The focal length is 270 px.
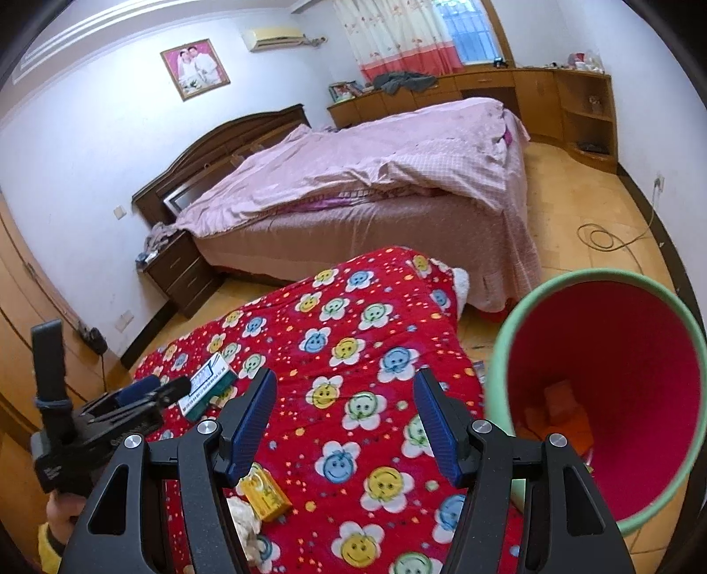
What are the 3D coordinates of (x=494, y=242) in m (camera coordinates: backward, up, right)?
(-0.622, 0.154, 0.379)

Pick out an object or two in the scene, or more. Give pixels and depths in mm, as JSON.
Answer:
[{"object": "yellow packet", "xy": [264, 490], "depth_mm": 176}, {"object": "crumpled tissue", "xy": [245, 520], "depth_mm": 150}]

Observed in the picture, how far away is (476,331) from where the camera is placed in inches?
32.11

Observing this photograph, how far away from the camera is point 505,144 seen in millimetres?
766

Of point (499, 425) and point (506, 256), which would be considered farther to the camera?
point (506, 256)

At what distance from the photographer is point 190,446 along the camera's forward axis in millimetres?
63

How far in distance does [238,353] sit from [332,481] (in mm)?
221

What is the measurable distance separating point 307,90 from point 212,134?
4.948 feet

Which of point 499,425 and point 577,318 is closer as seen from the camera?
point 499,425

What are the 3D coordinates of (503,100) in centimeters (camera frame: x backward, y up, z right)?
(-178.8, 197.3, 152.2)

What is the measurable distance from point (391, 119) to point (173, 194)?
1789mm

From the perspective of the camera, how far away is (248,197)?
1342mm

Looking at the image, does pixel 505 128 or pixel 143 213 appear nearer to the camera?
pixel 505 128

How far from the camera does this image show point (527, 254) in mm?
610

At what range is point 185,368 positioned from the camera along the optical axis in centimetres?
36.9

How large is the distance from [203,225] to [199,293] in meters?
0.50

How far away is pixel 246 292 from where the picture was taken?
1.64 meters

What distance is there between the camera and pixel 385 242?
0.82m
